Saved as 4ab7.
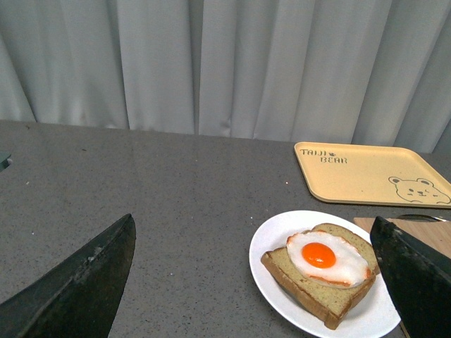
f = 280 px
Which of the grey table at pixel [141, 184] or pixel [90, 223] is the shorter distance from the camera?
Pixel [90, 223]
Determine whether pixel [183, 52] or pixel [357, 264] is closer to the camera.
Pixel [357, 264]
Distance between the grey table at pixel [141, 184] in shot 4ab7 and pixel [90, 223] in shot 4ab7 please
12.6 cm
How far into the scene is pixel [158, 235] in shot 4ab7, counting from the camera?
44.0 cm
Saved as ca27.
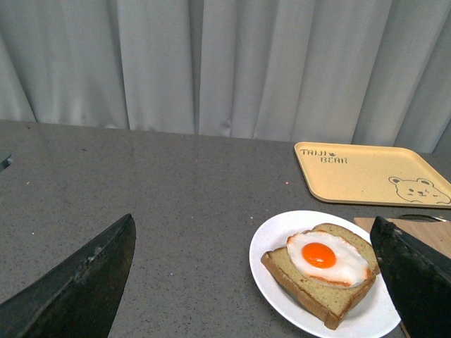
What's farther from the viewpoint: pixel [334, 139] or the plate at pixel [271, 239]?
Pixel [334, 139]
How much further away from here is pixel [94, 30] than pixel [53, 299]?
55.0 cm
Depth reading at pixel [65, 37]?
63.6 cm
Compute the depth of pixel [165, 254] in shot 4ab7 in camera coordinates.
41.0 cm
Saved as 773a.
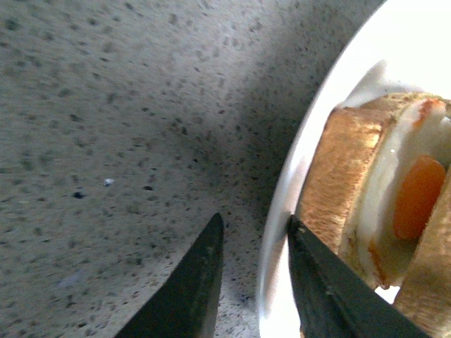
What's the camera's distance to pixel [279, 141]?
11.3 cm
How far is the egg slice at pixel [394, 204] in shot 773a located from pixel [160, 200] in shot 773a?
8.4 cm
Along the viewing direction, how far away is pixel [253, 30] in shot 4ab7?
59.5 cm
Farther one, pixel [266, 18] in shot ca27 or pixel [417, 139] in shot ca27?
Pixel [417, 139] in shot ca27
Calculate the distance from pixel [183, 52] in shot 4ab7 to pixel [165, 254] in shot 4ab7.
44.5 cm
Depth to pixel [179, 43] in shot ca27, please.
61.7 cm
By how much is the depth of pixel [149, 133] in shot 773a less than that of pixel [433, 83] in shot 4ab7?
57.2 cm
